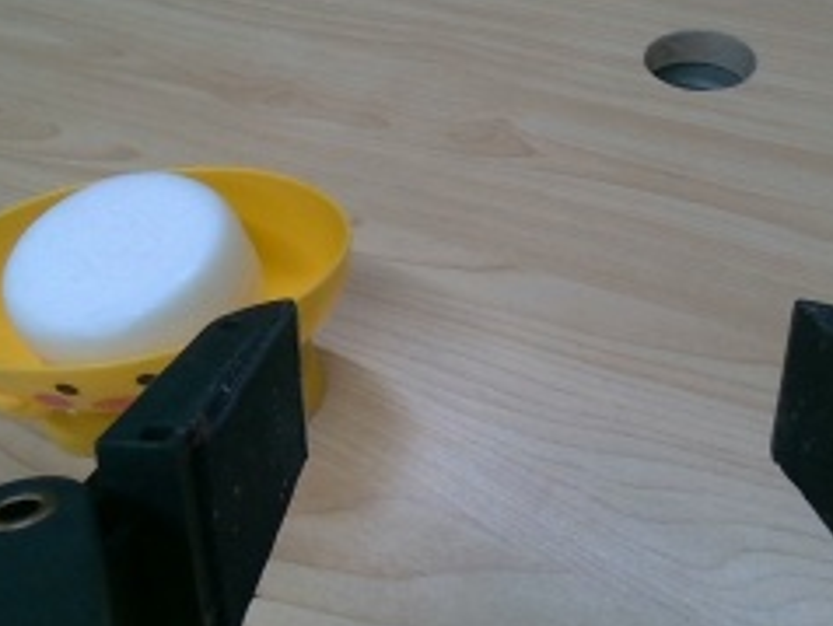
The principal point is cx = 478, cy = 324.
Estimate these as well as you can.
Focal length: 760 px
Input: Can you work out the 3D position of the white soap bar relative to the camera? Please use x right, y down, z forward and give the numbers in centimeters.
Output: (-9.0, -1.6, 19.7)
